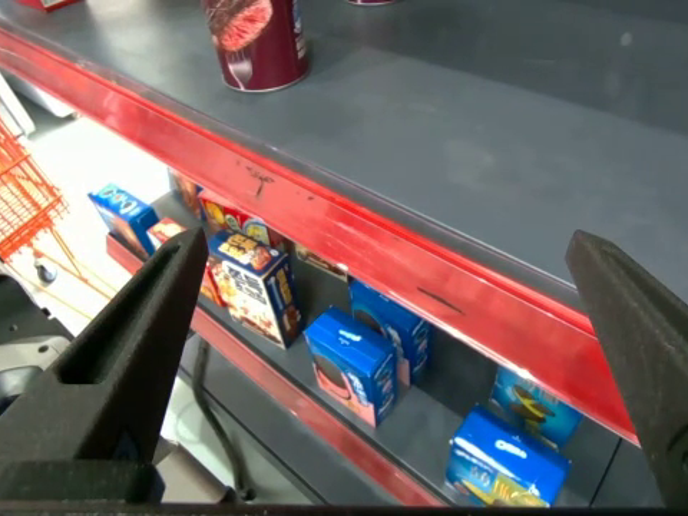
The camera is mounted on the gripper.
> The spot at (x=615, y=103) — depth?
0.292 m
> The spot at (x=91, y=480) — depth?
0.061 m
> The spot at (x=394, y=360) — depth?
0.524 m
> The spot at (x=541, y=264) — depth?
0.213 m
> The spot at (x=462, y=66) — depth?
0.349 m
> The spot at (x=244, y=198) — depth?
0.322 m
